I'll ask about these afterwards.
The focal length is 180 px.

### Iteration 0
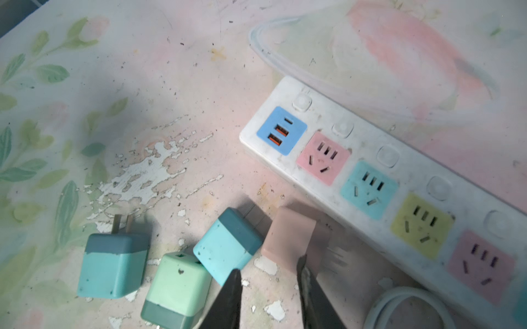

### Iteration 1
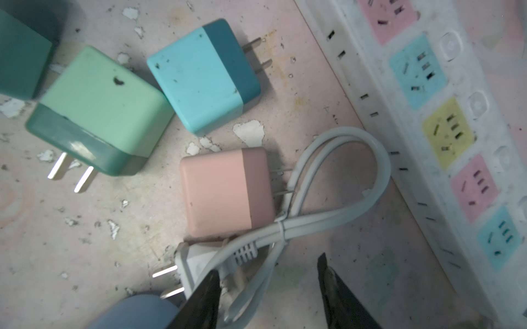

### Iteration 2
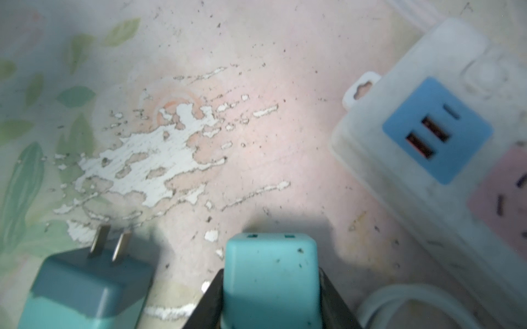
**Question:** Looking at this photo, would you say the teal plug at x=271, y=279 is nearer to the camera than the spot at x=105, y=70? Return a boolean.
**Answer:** true

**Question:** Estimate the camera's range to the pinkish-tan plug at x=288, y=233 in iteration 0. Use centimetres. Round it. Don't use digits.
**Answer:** fourteen centimetres

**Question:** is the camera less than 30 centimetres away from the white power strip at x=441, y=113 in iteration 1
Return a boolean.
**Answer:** true

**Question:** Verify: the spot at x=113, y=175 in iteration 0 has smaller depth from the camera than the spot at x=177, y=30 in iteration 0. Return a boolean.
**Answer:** true

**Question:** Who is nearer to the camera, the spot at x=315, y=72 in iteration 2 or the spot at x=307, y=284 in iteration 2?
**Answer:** the spot at x=307, y=284 in iteration 2

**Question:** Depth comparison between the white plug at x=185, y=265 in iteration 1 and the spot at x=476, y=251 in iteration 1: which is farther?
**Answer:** the spot at x=476, y=251 in iteration 1

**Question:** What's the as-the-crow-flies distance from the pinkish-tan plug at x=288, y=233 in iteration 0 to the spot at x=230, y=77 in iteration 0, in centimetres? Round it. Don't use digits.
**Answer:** eighteen centimetres

